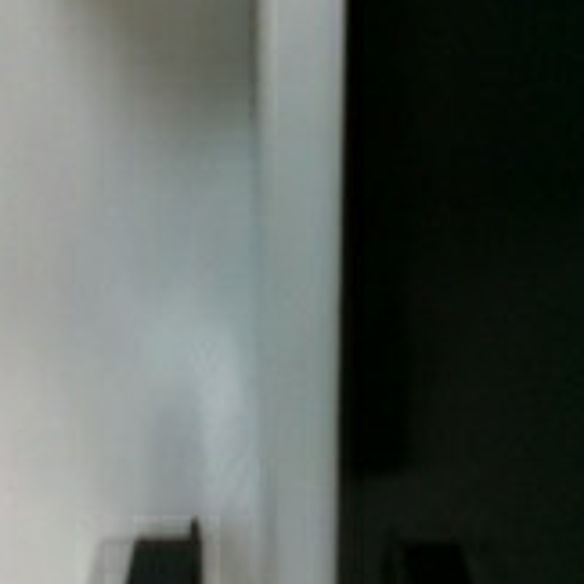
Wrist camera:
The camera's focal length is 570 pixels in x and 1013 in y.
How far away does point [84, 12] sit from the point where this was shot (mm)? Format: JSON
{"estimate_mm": 72}
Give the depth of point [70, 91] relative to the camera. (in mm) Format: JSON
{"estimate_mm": 74}
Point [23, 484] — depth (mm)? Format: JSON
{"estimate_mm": 84}
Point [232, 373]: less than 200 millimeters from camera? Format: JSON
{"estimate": true}
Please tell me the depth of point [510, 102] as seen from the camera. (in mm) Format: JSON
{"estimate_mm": 86}
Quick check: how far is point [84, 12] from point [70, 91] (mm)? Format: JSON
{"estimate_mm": 6}
